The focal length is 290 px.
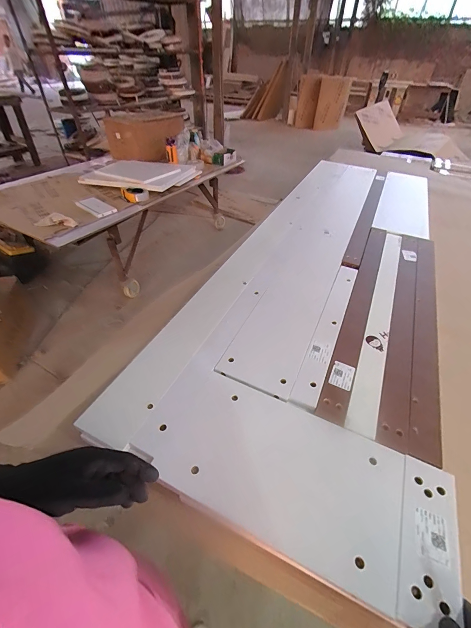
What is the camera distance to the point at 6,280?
160.7 centimetres

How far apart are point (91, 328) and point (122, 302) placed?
0.254m

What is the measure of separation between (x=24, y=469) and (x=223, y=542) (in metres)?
0.282

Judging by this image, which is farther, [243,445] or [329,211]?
[329,211]

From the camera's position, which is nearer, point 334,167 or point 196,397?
point 196,397

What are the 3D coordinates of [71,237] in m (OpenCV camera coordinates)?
(-0.851, -0.399, 1.507)

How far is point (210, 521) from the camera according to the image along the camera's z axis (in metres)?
0.422

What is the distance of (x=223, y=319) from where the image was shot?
26.01 inches

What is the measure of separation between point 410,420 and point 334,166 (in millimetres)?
1297

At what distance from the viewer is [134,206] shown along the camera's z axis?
179.1 centimetres

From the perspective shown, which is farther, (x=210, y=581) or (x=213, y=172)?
(x=213, y=172)

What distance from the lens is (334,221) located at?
1021mm

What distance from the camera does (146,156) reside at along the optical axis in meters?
2.453

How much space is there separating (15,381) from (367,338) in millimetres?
1707

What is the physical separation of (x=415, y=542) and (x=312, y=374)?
0.890 ft

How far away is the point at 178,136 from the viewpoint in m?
2.087

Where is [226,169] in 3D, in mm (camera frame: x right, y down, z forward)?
(-75, -1142, 2292)

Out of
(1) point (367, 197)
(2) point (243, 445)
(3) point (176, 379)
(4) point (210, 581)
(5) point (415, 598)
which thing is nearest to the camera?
(5) point (415, 598)

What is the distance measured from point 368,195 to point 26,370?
187.9 cm

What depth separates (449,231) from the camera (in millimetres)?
1048

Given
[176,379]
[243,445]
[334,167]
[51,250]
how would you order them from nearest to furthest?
1. [243,445]
2. [176,379]
3. [334,167]
4. [51,250]

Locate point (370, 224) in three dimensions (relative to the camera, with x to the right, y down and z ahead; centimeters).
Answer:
(47.1, -31.1, 101.4)

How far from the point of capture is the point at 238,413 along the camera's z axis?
1.660 ft
